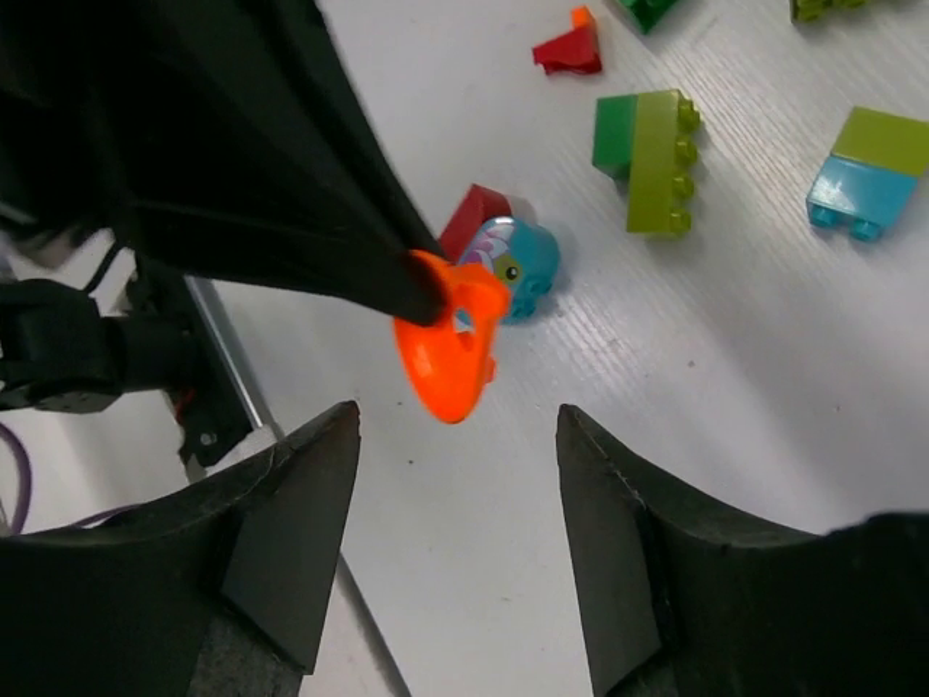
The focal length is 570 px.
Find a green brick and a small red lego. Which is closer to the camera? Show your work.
Green brick: at (614, 127), depth ~ 26.5 cm
Small red lego: at (482, 204), depth ~ 30.4 cm
Depths: 26.5 < 30.4
Closer: green brick
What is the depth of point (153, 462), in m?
0.548
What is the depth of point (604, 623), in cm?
9.3
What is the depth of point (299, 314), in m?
0.426
